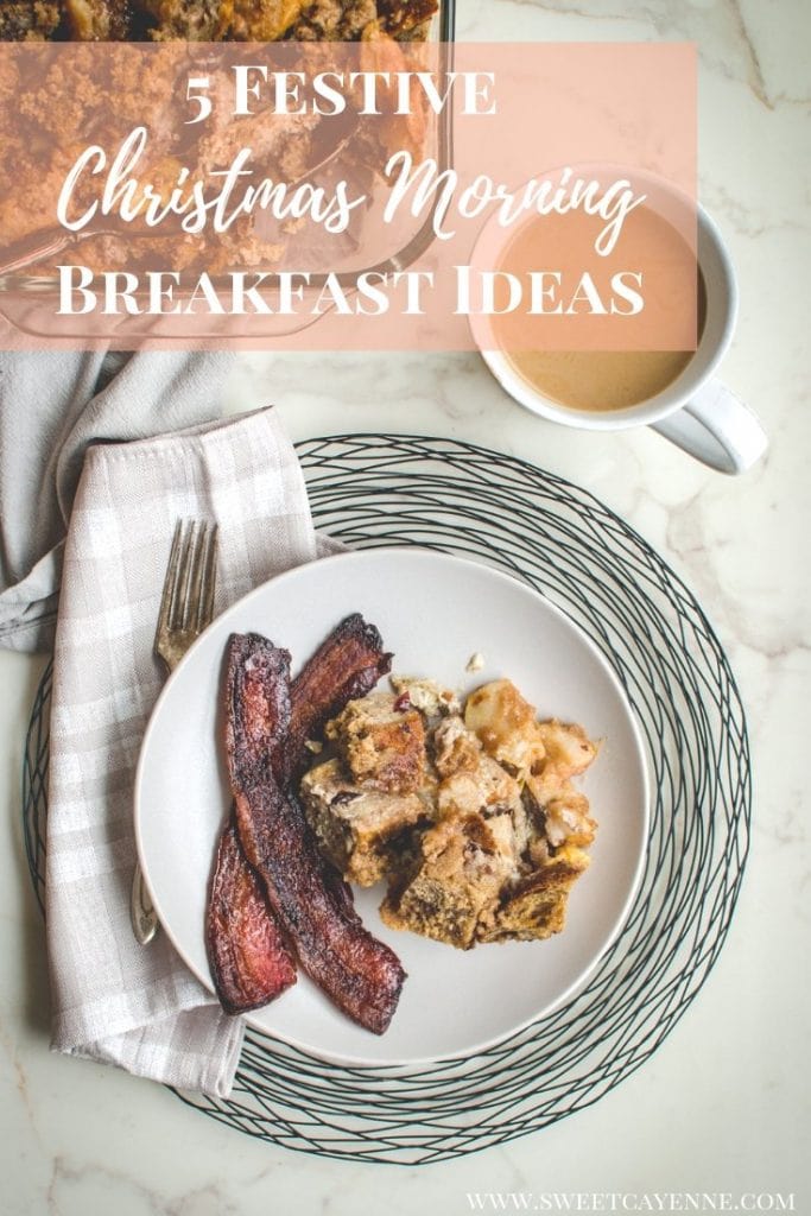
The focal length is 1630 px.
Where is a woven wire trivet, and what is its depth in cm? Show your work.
Position in the image: (680, 805)
Edge pixels: (468, 1152), (565, 483)
Span in the image = √((565 - 468)² + (1152 - 483)²) = 676 px
Physical span ≈ 31.5 cm
Depth = focal length · physical span / span in the image = 1630 · 31.5 / 676 = 76.0 cm
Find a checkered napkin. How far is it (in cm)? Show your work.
Position in the image: (114, 716)
Edge pixels: (105, 1062), (178, 435)
Span in the image = √((178 - 105)² + (1062 - 435)²) = 631 px
Physical span ≈ 28.0 cm
Depth = focal length · physical span / span in the image = 1630 · 28.0 / 631 = 72.3 cm
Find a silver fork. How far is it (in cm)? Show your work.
Position in the image: (173, 644)
Edge pixels: (138, 939), (196, 519)
Span in the image = √((196 - 138)² + (939 - 519)²) = 424 px
Physical span ≈ 18.8 cm
Depth = focal length · physical span / span in the image = 1630 · 18.8 / 424 = 72.3 cm
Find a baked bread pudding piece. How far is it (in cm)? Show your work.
Position in the image: (455, 811)
Edge pixels: (325, 736), (576, 876)
Span in the image = √((576 - 325)² + (876 - 736)²) = 287 px
Physical span ≈ 12.2 cm
Depth = focal length · physical span / span in the image = 1630 · 12.2 / 287 = 69.3 cm
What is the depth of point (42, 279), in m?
0.689
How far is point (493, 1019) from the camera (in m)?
0.717
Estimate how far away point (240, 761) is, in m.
0.707
